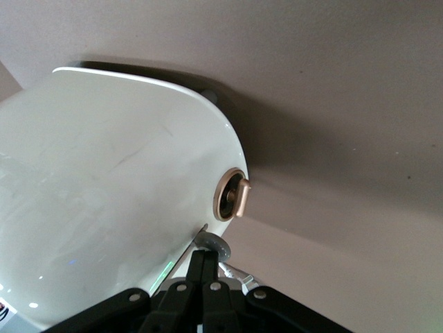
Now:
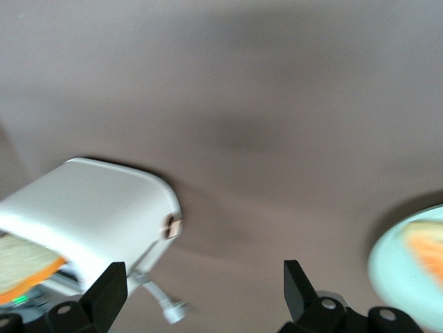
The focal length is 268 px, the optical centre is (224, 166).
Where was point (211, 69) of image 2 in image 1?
out of view
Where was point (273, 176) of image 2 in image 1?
out of view
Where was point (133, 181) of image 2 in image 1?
[148, 100]
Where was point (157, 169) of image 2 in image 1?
[200, 72]
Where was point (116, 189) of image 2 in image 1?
[111, 119]
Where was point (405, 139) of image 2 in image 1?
out of view
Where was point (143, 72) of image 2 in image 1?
out of view
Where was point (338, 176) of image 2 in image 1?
out of view
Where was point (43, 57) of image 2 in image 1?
out of view
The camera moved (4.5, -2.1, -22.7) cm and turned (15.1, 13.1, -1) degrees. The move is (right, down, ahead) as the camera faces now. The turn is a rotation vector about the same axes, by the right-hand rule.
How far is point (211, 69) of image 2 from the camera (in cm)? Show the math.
In image 1: out of view, so can't triangulate
Estimated depth ~ 30.8 cm
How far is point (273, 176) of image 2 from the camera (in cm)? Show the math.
In image 1: out of view, so can't triangulate
Estimated depth ~ 34.6 cm
